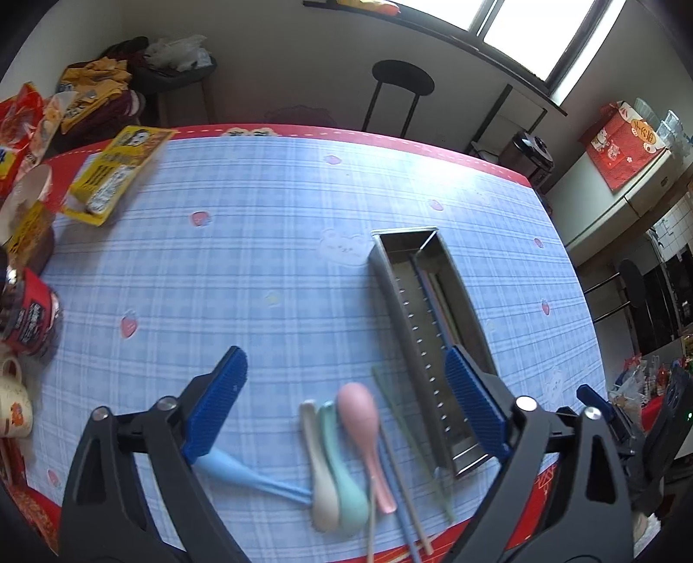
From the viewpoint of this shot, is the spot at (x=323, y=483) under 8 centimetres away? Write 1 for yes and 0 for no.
0
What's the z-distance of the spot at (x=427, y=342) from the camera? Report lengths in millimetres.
Approx. 294 millimetres.
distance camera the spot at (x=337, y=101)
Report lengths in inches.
Approx. 39.5 inches.
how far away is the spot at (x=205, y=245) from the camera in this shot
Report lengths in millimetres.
Approx. 281 millimetres.
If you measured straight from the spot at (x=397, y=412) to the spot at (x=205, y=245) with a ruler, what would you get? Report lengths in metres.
Approx. 0.283 metres.
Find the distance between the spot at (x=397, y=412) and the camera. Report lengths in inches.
Approx. 9.7 inches.
